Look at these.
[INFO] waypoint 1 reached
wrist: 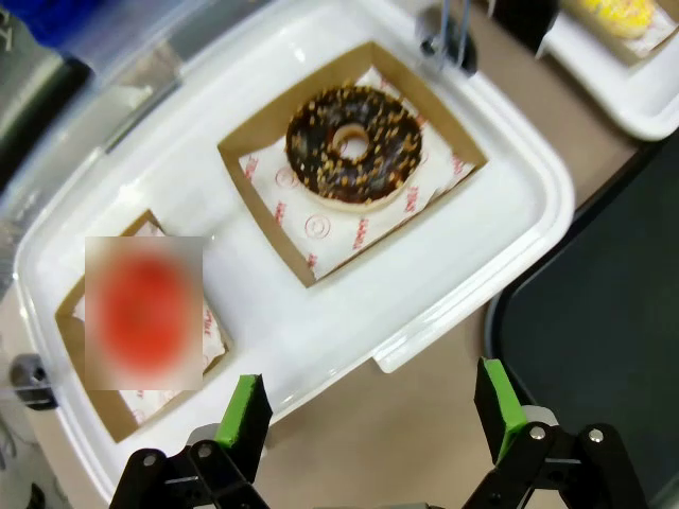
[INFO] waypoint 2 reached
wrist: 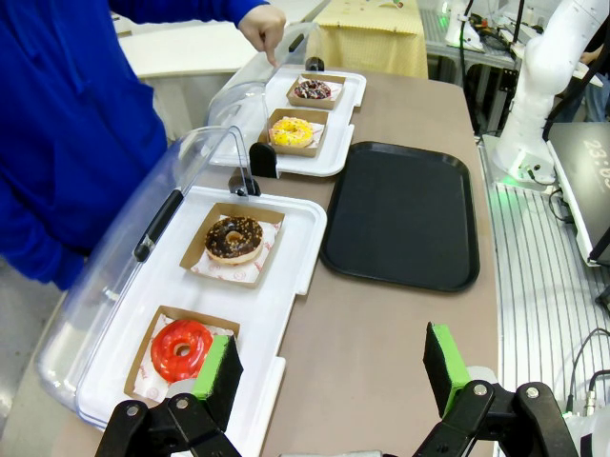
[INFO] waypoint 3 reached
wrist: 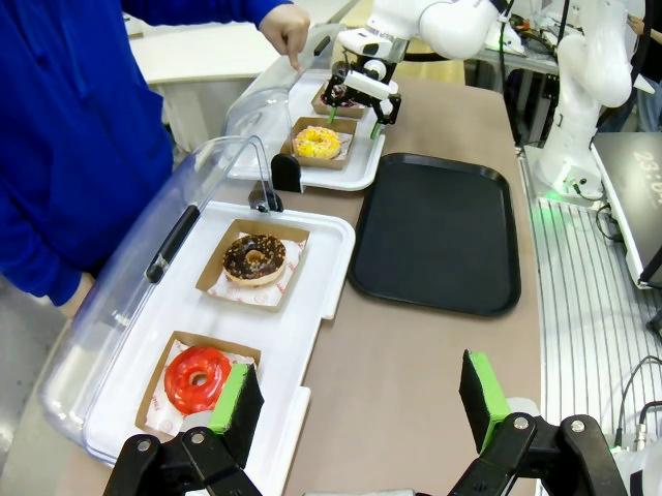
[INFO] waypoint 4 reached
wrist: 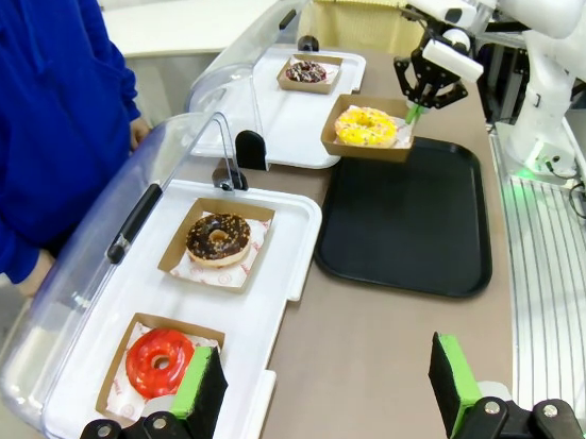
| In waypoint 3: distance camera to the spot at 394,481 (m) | 0.370 |
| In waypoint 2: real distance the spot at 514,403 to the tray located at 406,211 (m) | 0.543 |
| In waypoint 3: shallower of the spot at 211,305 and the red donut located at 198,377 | red donut located at 198,377 |
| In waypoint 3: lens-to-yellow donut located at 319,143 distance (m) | 0.724 |
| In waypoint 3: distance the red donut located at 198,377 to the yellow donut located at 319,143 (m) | 0.498 |
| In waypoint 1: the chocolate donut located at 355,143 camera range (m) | 0.264 |
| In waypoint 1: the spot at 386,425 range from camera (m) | 0.250 |
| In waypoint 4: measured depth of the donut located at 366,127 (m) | 0.571 |
